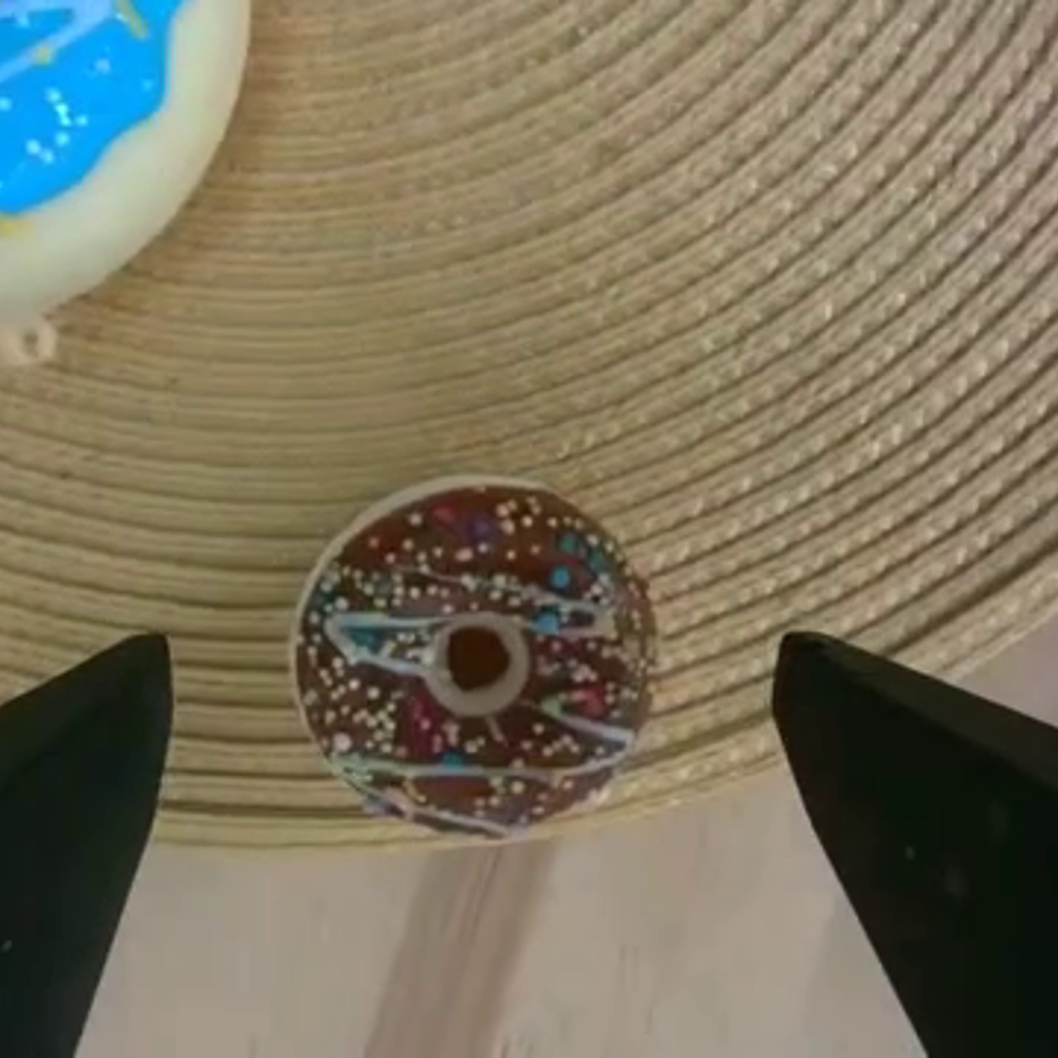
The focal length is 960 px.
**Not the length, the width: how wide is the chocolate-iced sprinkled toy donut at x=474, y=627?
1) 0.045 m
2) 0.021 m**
1

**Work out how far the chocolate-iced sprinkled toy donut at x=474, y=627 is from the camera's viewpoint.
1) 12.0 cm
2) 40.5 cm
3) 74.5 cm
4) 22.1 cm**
1

